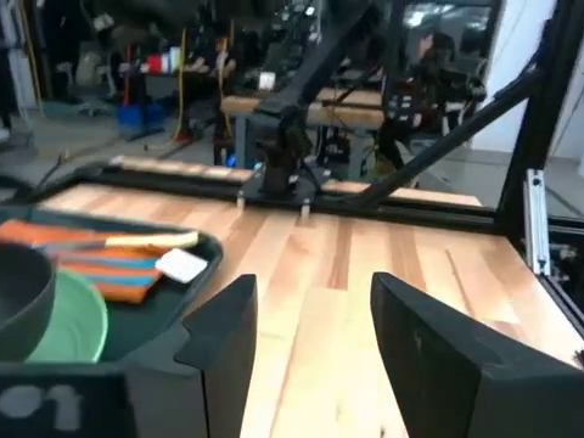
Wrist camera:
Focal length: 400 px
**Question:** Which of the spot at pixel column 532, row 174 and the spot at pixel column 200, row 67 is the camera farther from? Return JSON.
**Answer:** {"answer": "spot at pixel column 200, row 67"}

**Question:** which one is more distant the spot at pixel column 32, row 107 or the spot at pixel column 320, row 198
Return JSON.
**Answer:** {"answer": "spot at pixel column 32, row 107"}

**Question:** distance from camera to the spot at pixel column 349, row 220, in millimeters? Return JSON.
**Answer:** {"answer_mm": 628}

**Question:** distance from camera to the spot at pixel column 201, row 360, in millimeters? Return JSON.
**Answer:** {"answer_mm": 60}

